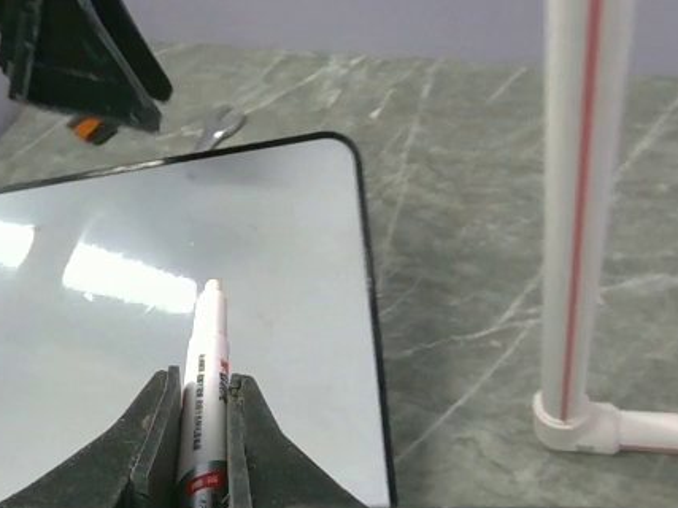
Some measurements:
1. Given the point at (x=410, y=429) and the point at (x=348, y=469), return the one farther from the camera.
the point at (x=410, y=429)
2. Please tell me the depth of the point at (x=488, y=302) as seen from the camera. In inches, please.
roughly 22.8 in
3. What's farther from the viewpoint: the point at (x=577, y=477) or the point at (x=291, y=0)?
the point at (x=291, y=0)
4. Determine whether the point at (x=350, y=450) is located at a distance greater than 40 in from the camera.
no
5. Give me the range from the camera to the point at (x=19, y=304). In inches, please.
roughly 20.1 in
